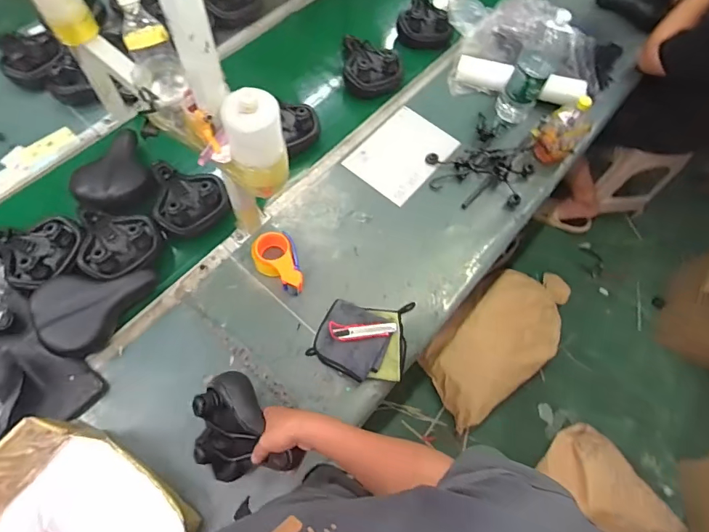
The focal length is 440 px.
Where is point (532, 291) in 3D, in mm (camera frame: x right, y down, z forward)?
(638, 90, 1580)

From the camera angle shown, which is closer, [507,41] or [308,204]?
[308,204]

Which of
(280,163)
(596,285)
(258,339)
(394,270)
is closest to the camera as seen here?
(280,163)

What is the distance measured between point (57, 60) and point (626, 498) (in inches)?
78.20

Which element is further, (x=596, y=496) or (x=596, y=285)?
(x=596, y=285)

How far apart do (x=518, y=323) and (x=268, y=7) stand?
1.38 meters

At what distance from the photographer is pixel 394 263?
1.11 metres

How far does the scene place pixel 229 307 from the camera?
39.42 inches

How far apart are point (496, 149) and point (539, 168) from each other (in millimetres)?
131

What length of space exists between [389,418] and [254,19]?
145.8 centimetres

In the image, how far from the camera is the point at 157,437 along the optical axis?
35.79 inches

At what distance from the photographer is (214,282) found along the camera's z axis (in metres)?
1.02

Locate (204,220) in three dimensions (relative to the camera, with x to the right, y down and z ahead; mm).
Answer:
(-373, -113, 1076)

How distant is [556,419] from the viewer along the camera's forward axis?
1602mm

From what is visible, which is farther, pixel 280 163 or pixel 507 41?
pixel 507 41

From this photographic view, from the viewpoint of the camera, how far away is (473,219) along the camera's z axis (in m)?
1.18

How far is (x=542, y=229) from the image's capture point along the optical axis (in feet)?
6.61

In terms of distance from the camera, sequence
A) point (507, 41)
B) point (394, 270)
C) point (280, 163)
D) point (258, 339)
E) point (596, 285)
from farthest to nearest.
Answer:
point (596, 285)
point (507, 41)
point (394, 270)
point (258, 339)
point (280, 163)

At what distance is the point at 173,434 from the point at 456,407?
3.192 feet

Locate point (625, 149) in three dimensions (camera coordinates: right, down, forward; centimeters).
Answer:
(109.8, -47.4, 177.1)

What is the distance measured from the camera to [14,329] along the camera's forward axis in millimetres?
936

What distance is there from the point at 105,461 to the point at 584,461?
121.5 centimetres

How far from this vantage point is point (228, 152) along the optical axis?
0.77 meters
